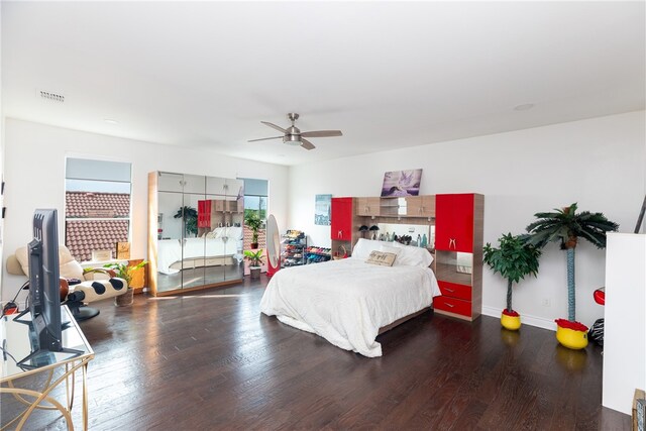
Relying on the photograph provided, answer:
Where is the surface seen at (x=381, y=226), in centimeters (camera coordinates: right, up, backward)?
(115, -22, -592)

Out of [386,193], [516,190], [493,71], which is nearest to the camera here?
[493,71]

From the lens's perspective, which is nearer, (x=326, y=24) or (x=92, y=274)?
(x=326, y=24)

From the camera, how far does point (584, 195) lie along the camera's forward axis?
3840 millimetres

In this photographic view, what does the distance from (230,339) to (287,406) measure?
145cm

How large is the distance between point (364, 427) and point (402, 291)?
82.0 inches

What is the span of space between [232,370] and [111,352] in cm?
141

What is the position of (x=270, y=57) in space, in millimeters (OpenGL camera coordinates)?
(-430, 1287, -2422)

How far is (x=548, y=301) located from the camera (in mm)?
4102

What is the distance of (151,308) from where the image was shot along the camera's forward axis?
4656mm

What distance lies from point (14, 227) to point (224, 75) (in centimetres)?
417

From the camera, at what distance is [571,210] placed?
3.52 meters

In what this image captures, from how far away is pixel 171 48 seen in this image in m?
2.31

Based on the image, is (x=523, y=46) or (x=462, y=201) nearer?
(x=523, y=46)

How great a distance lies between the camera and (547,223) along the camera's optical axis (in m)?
3.65

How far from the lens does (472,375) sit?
283 centimetres

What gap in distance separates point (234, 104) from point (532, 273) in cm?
456

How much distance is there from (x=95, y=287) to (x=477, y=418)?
4598 millimetres

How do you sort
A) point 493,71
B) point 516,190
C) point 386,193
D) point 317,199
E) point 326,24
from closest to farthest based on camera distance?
point 326,24 < point 493,71 < point 516,190 < point 386,193 < point 317,199

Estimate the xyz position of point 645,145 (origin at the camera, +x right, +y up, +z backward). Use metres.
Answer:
(3.74, 0.81, -3.46)

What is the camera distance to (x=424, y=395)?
2.53 meters

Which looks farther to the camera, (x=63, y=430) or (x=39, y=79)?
(x=39, y=79)

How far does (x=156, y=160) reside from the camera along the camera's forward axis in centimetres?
567
